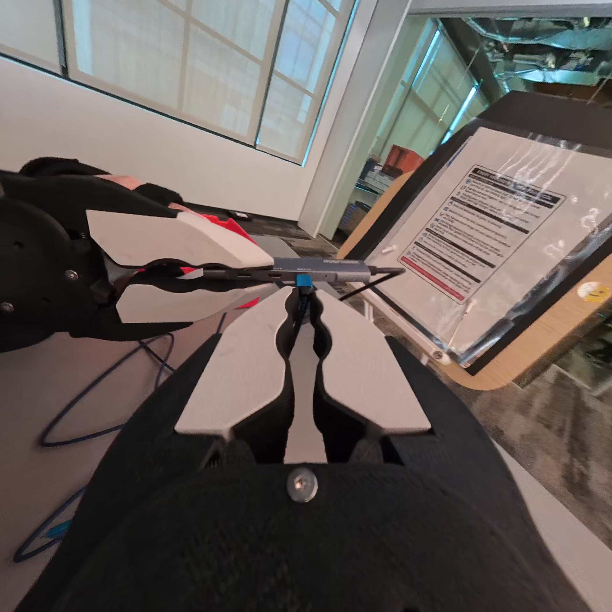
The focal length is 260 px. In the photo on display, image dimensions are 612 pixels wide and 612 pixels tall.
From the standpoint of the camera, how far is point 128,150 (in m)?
2.218

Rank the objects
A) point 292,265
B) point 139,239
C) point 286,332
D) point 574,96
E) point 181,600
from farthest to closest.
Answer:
point 574,96
point 292,265
point 139,239
point 286,332
point 181,600

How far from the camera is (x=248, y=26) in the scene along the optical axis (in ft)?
7.364

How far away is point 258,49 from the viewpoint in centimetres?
238.0

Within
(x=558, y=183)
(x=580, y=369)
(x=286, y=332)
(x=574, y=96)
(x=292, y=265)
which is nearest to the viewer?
(x=286, y=332)

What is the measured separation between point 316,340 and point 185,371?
0.048 meters

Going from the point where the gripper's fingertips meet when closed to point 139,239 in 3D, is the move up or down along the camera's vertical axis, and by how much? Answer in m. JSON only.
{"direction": "up", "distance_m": 0.026}

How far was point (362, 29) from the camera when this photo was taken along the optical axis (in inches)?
106.34

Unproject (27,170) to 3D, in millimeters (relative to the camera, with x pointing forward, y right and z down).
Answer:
(139, -151, -73)

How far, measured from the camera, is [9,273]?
13.0 cm

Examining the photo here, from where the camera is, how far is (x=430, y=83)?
3732 mm

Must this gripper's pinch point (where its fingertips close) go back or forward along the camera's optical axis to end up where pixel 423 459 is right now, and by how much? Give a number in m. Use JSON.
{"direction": "back", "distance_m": 0.087}

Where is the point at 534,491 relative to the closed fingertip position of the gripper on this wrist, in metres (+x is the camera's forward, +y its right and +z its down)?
(0.268, 0.369, 0.305)

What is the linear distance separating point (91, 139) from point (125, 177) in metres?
2.779

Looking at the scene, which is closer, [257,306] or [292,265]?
[257,306]

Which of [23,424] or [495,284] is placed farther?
[495,284]

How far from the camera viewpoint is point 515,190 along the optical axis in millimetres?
356

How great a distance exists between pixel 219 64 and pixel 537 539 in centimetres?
323.7

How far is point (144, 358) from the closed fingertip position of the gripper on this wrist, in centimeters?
30.7

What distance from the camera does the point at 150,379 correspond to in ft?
1.072

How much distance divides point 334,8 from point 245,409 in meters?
3.848

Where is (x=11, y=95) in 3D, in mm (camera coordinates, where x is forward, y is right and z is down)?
(1707, -1956, -1397)

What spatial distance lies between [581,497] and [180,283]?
233.8 centimetres

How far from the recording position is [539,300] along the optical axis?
32.4 cm

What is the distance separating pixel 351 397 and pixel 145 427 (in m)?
0.054

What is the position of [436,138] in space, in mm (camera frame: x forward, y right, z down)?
(4584, 2325, -2991)

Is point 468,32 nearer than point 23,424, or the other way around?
point 23,424
